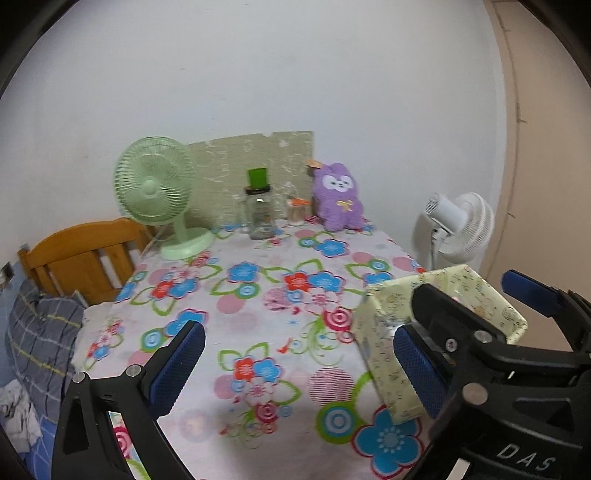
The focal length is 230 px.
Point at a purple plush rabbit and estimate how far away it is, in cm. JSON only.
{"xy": [335, 187], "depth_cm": 62.6}
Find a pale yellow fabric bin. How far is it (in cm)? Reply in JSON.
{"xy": [450, 280], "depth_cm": 29.1}
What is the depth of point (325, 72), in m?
0.528
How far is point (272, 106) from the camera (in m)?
0.565
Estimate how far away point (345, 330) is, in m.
0.333
